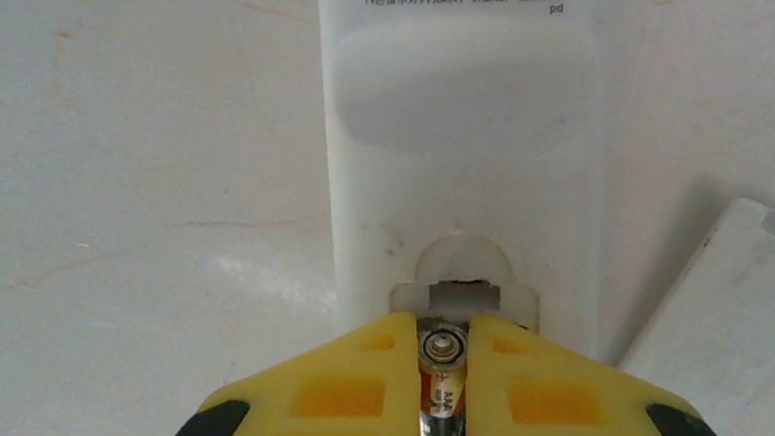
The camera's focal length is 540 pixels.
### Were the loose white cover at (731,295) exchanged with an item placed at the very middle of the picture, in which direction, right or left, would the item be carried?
right

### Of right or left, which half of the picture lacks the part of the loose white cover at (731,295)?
left

